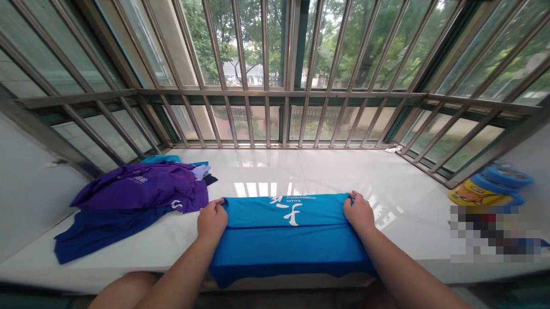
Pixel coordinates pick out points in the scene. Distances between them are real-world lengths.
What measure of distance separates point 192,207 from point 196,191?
0.245ft

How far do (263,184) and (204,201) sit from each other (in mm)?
713

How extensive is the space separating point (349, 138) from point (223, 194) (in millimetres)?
1185

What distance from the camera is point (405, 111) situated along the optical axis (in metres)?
0.822

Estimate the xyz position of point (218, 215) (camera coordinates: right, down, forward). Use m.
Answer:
(-0.170, 0.241, 0.478)

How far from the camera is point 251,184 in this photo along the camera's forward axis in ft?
4.210

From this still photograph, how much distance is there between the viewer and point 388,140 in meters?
0.970

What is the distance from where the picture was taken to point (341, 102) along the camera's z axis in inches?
28.72

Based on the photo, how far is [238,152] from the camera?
3.250 ft

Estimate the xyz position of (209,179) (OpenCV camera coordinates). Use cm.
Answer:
(-29.3, 14.7, 69.8)

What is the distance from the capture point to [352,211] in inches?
19.24

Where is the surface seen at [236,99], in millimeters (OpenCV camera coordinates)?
(-205, -392, 776)

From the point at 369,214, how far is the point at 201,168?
711mm

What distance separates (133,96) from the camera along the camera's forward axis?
70.0 centimetres

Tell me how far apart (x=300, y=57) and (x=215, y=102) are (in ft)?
1.658

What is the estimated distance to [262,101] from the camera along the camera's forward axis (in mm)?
781

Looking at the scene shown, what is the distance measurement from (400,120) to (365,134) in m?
0.239

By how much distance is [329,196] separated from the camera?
59.2 centimetres
